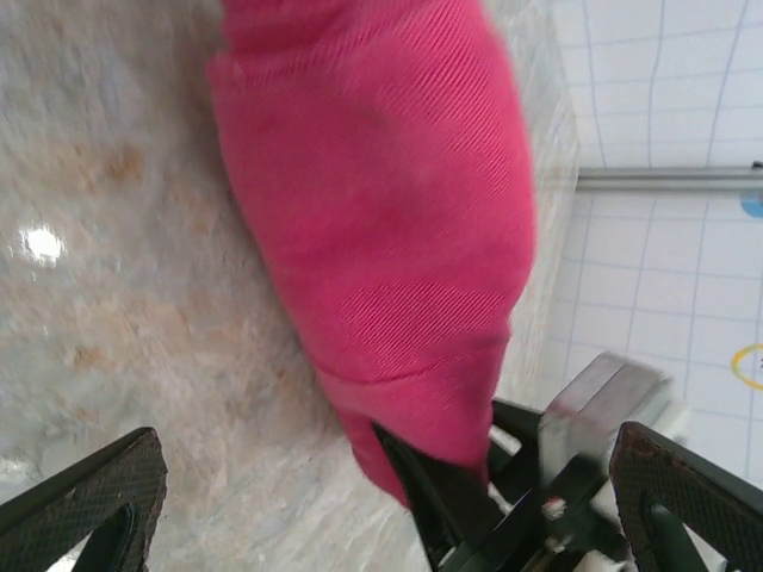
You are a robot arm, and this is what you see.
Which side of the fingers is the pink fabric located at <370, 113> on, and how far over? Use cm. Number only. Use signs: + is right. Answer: -0.5
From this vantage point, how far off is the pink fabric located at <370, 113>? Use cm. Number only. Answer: 11.9
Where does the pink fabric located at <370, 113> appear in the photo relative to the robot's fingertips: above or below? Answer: above
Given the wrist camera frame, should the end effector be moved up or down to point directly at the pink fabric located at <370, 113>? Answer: up
